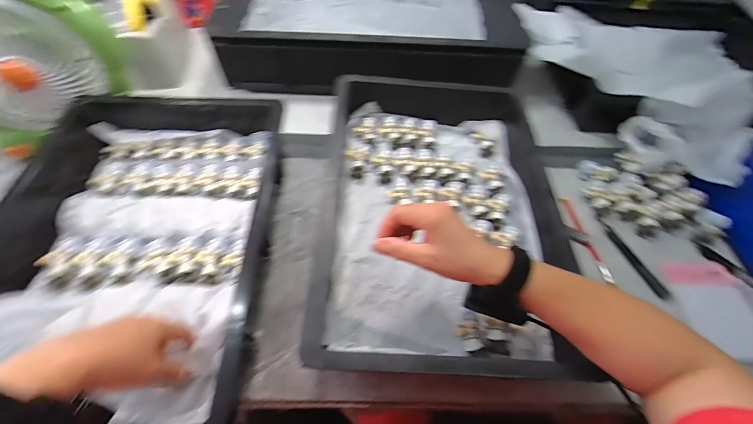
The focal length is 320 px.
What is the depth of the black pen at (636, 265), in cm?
46.7
